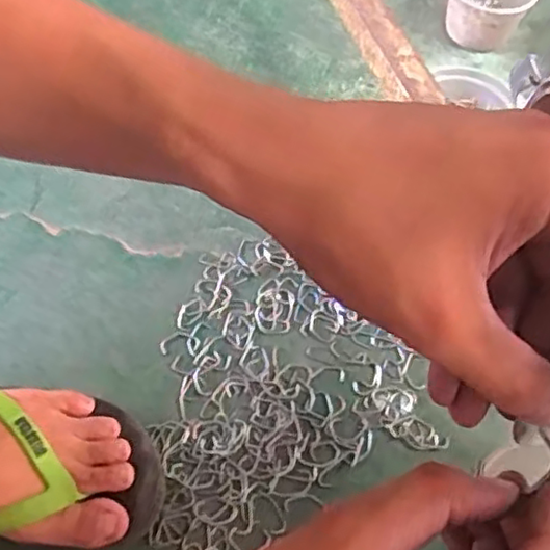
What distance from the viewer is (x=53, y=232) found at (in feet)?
2.117

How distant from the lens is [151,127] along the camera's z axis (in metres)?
0.223

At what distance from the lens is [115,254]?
0.633 metres

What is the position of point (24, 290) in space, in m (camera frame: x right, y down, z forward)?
(-0.222, 0.013, 0.616)

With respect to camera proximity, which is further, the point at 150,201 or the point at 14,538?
the point at 150,201

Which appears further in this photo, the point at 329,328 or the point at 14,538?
the point at 329,328

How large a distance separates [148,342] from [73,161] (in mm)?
326

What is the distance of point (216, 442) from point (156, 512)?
0.217ft

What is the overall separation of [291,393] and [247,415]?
0.130 feet

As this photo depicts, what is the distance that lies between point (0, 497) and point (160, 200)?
0.956ft

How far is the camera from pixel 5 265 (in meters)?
0.627

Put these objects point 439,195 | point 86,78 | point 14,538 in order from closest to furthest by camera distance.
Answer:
point 439,195, point 86,78, point 14,538

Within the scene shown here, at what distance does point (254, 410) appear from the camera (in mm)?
565

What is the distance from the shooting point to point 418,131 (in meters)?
0.203

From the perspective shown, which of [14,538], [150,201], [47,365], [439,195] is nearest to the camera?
[439,195]

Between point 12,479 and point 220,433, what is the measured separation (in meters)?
0.154

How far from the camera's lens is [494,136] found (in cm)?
19.3

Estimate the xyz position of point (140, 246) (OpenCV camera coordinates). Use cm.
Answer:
(-12.4, -2.7, 63.7)

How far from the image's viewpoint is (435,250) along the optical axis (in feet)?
0.616

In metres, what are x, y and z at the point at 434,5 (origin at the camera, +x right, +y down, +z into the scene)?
(0.206, -0.349, 0.854)

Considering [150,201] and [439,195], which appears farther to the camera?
[150,201]

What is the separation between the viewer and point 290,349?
592mm

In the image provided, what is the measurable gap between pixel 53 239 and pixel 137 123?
1.460ft
